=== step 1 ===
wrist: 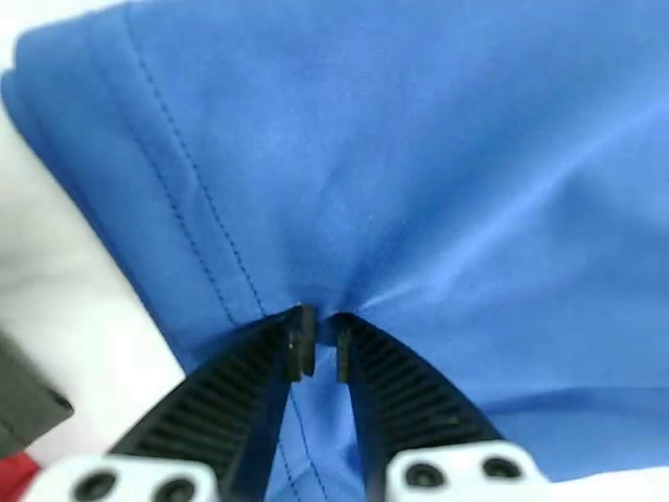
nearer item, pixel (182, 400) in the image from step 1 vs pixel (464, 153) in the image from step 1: Pixel (182, 400) in the image from step 1.
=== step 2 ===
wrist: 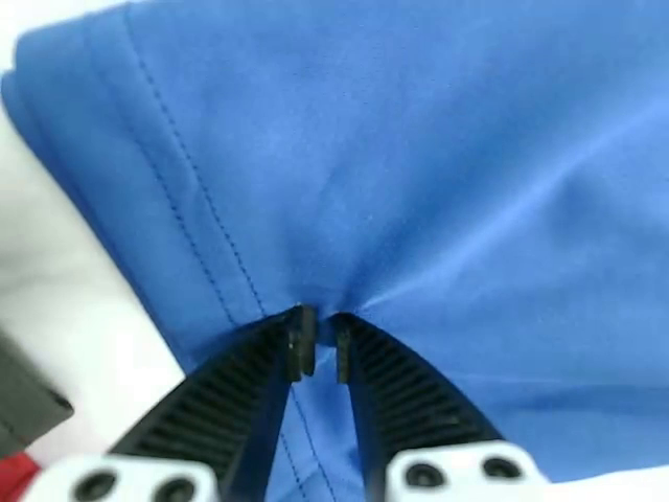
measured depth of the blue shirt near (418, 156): 4.6 in.
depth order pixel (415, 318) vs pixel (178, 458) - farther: Pixel (415, 318).
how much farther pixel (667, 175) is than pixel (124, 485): 2.0 in.
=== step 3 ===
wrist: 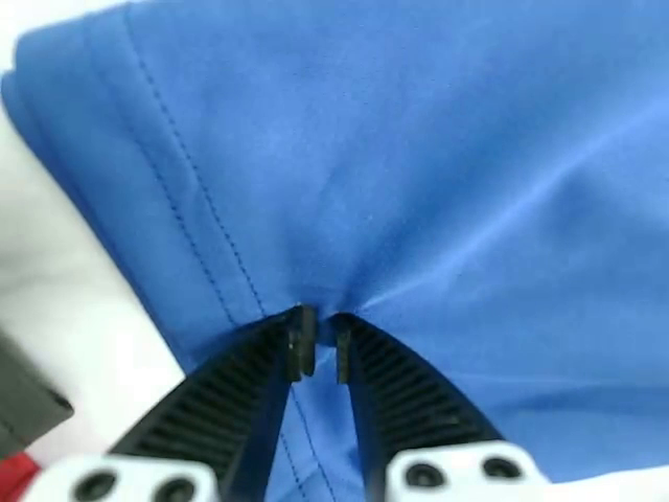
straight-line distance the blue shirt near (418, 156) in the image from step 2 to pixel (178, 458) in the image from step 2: 3.3 in.
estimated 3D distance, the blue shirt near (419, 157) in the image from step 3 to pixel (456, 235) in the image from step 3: 0.9 in.
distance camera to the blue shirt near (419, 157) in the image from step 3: 4.6 in.
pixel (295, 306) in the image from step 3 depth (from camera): 5.0 in.
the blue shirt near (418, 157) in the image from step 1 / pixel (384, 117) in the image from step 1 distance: 0.5 in.
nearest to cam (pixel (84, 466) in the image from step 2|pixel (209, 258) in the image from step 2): Pixel (84, 466) in the image from step 2.
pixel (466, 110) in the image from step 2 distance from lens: 4.4 in.
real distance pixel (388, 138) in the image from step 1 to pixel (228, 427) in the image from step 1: 2.8 in.
